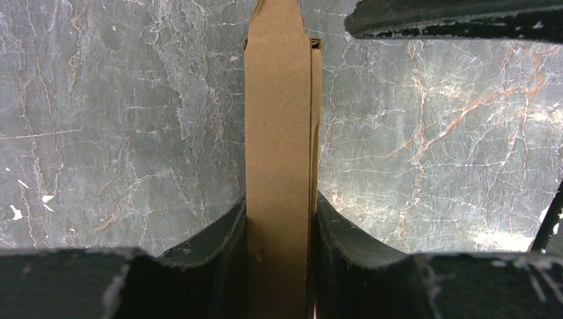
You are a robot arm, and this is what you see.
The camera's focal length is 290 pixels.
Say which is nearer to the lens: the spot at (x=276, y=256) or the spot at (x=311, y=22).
The spot at (x=276, y=256)

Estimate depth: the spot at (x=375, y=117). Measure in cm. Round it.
Approx. 18 centimeters

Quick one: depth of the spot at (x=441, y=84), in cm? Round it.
Approx. 18 centimeters

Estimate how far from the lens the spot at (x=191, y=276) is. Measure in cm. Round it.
Approx. 4 centimeters

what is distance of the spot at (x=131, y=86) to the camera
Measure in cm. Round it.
Approx. 18 centimeters

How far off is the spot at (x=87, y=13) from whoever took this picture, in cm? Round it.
Approx. 17 centimeters

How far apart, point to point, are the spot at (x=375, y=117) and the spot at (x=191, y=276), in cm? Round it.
Approx. 16 centimeters

